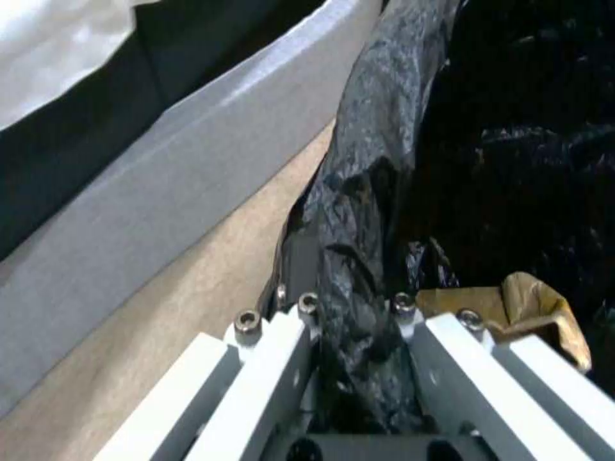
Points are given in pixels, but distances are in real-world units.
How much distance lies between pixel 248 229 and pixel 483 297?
428 millimetres

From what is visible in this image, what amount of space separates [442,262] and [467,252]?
0.018 metres

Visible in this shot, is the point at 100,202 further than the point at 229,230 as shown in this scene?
No

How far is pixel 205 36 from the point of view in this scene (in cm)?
44.0

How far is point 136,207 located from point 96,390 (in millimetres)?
205

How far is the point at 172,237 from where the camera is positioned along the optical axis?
0.511m

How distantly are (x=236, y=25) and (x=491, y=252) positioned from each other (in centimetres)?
42.6

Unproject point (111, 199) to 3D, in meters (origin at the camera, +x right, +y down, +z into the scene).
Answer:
(-0.258, -0.028, 0.407)

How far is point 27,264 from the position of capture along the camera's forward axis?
1.177 feet

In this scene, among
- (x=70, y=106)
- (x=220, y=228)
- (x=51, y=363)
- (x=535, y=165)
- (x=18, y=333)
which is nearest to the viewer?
(x=535, y=165)

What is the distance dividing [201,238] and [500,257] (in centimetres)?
47.4

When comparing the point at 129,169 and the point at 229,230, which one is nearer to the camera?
the point at 129,169

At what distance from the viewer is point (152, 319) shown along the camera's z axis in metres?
0.491

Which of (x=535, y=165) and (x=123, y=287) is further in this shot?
(x=123, y=287)

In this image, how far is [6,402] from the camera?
0.412 meters

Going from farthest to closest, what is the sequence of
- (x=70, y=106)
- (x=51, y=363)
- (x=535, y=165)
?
(x=51, y=363)
(x=70, y=106)
(x=535, y=165)

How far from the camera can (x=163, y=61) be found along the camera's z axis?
0.406m

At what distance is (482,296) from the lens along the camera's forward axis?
0.716 ft

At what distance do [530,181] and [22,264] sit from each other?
0.501 meters

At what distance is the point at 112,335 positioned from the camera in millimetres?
478

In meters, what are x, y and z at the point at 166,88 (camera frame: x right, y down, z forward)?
(-0.193, -0.144, 0.426)

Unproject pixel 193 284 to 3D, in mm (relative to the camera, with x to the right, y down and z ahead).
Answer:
(-192, 72, 522)

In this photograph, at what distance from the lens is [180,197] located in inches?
19.22
